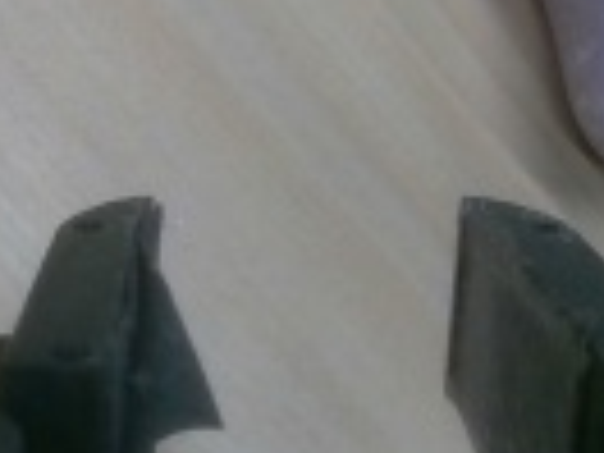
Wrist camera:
- how far away is point (295, 276) from the camera in this shot
Use mm.
- 168 millimetres
- Checking: how far is point (157, 102) from my camera right now (mm)?
- 167 millimetres
- So how far away from us is point (98, 102) in this picture (mm)?
- 163 millimetres
- What depth does the camera see point (189, 112) at (mm)?
- 169 millimetres
- Measure the straight-line distance from point (57, 436) to point (98, 102). Use mm.
- 99 millimetres
- I want the depth gap: how far behind point (57, 436) is point (404, 235) (mm)?
- 105 millimetres
